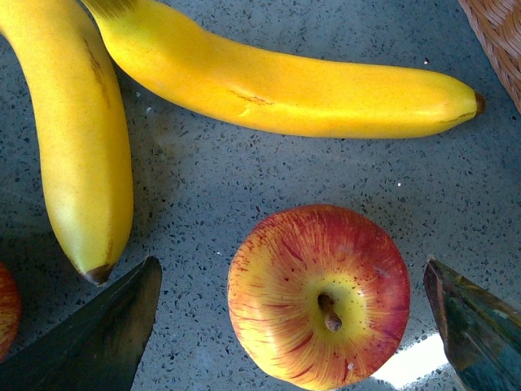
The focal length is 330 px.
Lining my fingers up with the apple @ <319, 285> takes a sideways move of 1.3 centimetres right.
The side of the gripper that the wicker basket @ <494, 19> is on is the right.
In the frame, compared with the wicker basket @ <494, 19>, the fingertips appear lower.
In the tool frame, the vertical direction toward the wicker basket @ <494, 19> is up.
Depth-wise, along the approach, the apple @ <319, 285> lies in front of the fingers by 0.8 centimetres.
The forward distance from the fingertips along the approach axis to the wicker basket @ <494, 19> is 15.6 centimetres.
